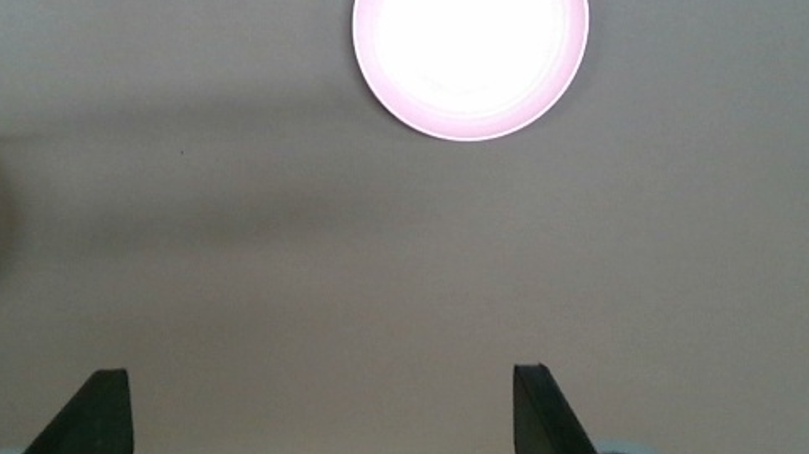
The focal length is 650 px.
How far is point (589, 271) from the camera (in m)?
0.608
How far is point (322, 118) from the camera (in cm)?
58.1
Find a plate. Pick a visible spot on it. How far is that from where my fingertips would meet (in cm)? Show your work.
Where the fingertips would meet: at (322, 377), depth ≈ 16.4 cm
Plate: at (471, 10), depth ≈ 55.2 cm
Ahead = object depth - fingertip depth = 55.2 - 16.4 = 38.8 cm
Right of the fingertips ≈ 10.1 cm
Down from the fingertips ≈ -17.0 cm
Distance = √(ahead² + right² + down²) = √(38.8² + 10.1² + (-17.0)²) = 43.5 cm
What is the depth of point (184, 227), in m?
0.604
